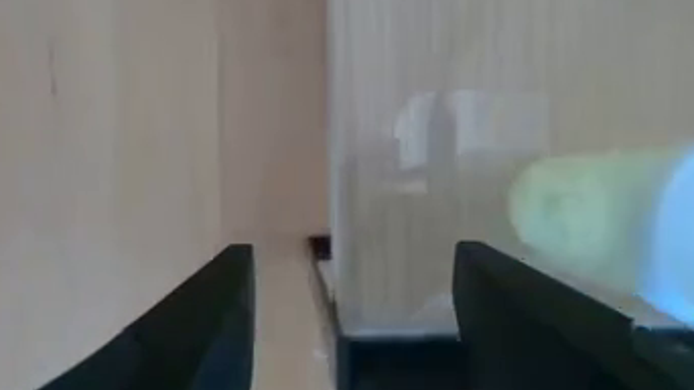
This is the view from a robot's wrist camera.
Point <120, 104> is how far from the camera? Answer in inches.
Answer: 11.3
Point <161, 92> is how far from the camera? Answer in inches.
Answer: 11.4
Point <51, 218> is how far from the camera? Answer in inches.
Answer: 11.3
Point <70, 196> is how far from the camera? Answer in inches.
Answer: 11.3
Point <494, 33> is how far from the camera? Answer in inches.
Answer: 6.0
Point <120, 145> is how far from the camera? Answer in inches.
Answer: 11.3
